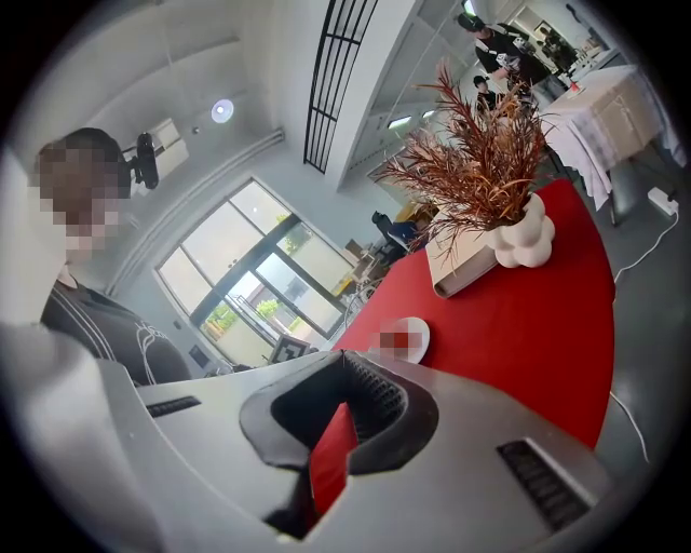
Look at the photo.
Could you estimate how far the point at (441, 250) is from the camera? Answer in m. Tell me briefly. Answer: Roughly 0.36 m.
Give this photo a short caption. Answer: A gripper reaches over a red table decorated with reddish-brown dried foliage in a white vase.
Has the plate at pixel (420, 338) got more than 0.63 m of space between it and the camera? Answer: no
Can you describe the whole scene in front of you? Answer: You are looking through a wide, round view at a bright, high-ceilinged room with large windows. A red table holds a white vase of reddish-brown foliage, a pale book-like object and a small plate. A person in dark clothing stands on the left, and other people are near a cloth-covered table in the background.
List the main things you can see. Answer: Table, vase, dried foliage, plate, book-like object, people, windows, gripper, white cable.
